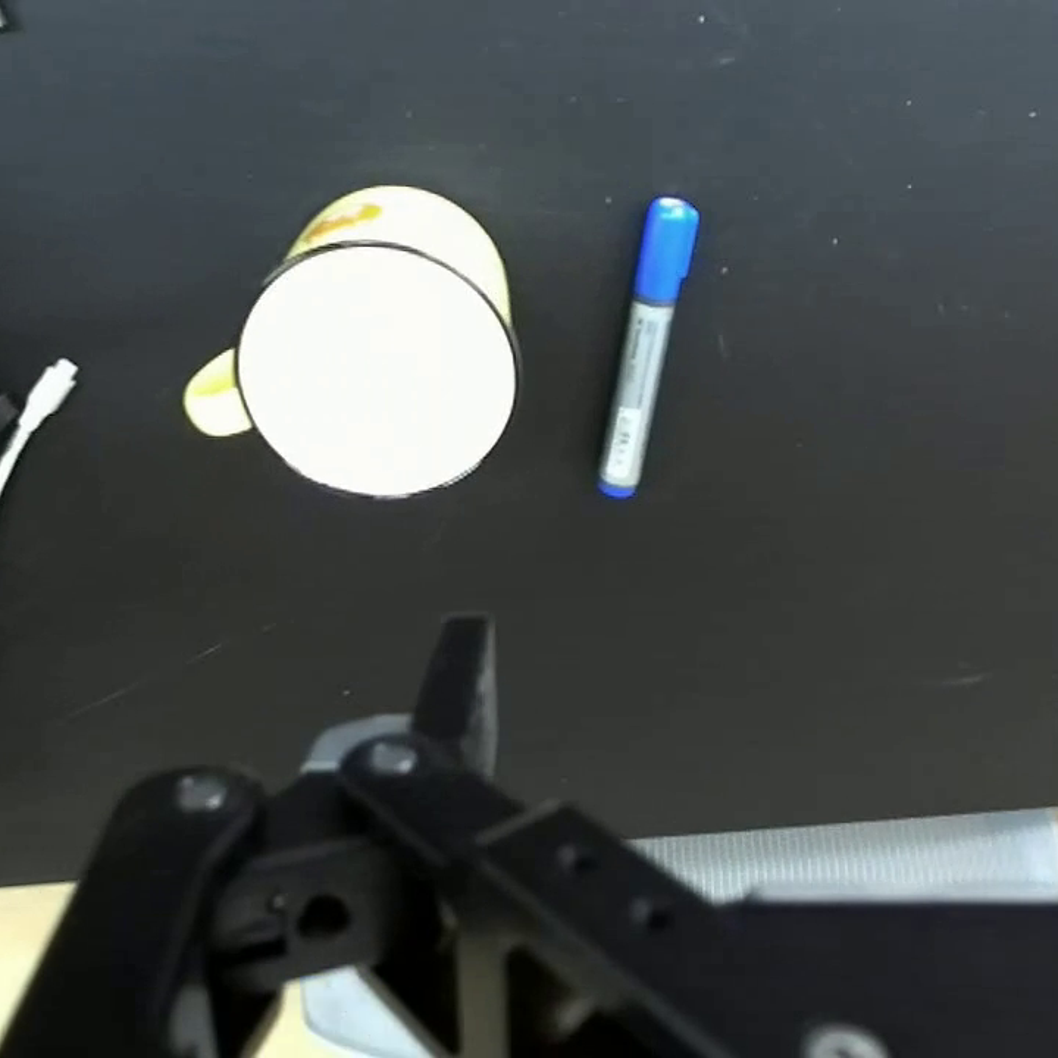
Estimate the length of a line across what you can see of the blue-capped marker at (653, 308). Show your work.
Physical size ≈ 13.2 cm
Opposite edges: (613, 497), (677, 198)
Size in pixels = √((677 − 613)² + (497 − 198)²) = 306 px
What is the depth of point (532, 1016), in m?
0.100
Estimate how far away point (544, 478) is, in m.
0.494
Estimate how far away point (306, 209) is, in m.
0.420
